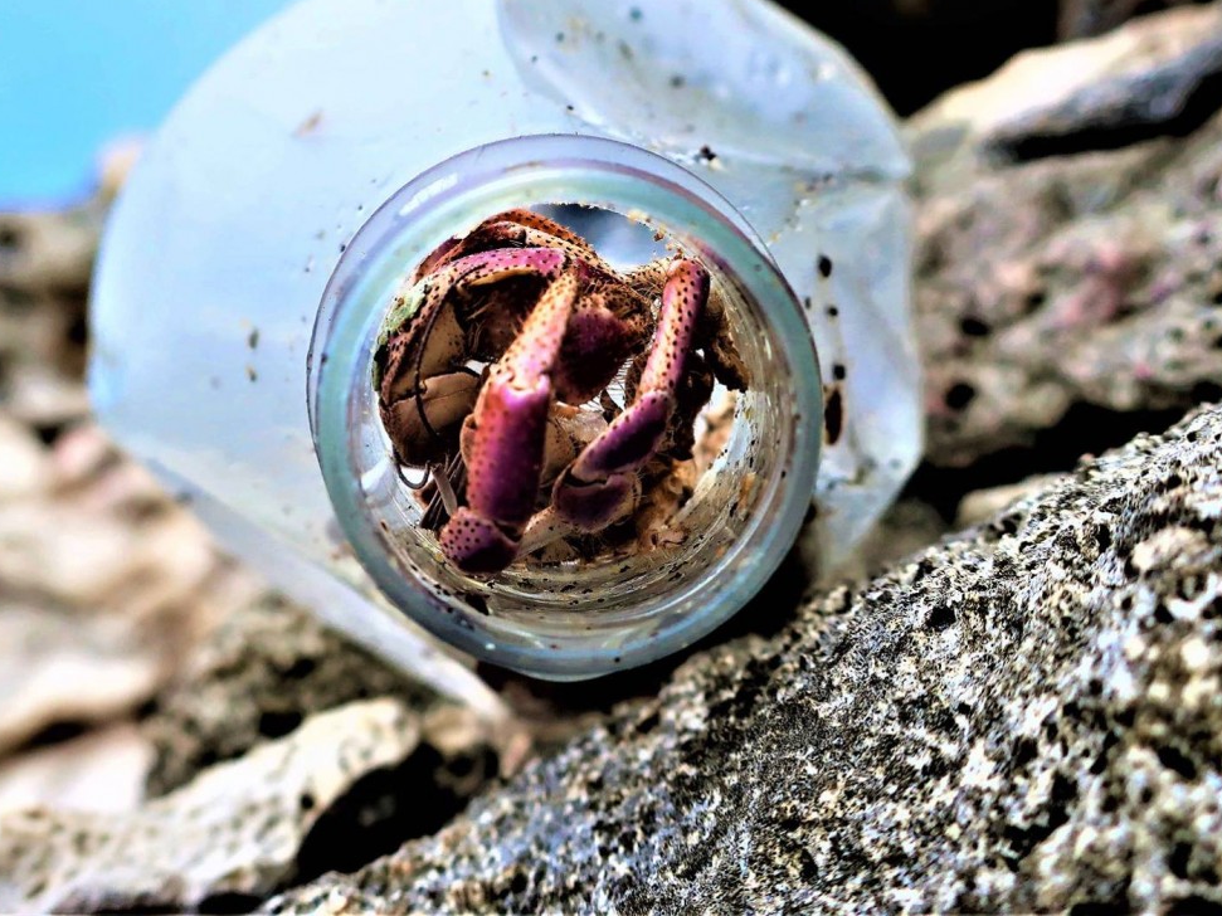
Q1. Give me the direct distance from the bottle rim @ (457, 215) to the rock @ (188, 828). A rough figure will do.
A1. 46 mm

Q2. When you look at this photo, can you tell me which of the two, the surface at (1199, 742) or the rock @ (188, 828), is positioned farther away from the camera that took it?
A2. the rock @ (188, 828)

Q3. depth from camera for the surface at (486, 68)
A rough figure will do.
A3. 73 mm

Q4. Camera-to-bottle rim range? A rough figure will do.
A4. 57 mm

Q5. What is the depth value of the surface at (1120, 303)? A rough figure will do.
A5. 83 mm

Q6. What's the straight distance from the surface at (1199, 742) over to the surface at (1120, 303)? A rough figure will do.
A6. 47 mm

